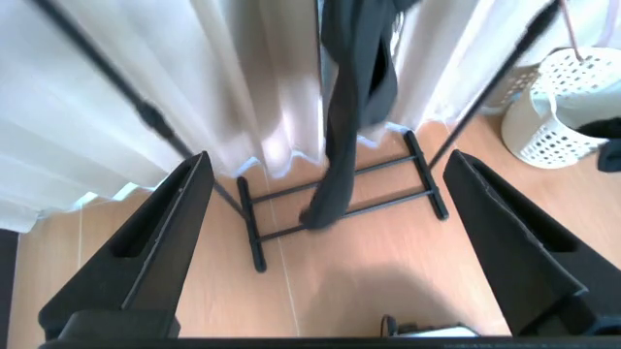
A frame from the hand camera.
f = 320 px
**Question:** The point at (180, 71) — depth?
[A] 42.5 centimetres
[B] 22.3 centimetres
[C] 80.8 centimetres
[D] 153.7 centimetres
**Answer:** C

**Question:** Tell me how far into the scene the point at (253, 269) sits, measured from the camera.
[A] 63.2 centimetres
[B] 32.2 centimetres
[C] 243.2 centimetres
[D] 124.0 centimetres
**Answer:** D

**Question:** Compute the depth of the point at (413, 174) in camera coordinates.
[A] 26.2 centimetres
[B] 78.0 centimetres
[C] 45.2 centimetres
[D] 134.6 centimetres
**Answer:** D

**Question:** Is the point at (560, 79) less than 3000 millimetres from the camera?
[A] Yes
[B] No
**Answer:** A

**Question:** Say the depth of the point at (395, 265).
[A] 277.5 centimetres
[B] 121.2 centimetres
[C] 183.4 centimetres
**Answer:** B

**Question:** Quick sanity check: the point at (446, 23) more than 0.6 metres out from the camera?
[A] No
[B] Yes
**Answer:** B

